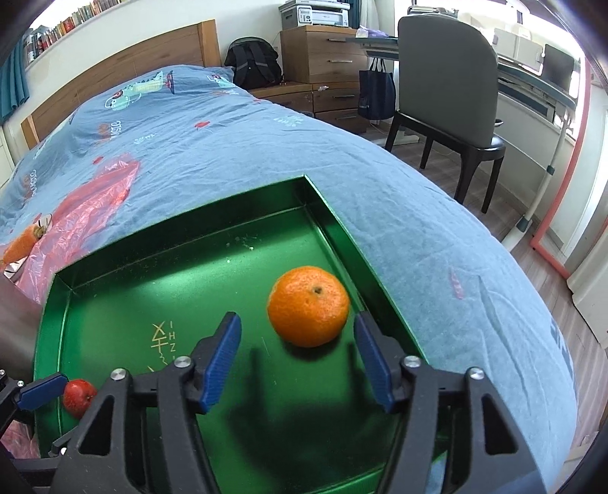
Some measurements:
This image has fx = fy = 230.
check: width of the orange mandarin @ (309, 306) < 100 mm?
Yes
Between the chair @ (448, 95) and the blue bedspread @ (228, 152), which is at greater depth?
chair
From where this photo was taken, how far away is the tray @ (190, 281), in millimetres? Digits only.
172
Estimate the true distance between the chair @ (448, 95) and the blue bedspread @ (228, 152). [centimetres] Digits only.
75
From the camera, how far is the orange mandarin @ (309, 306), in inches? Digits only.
4
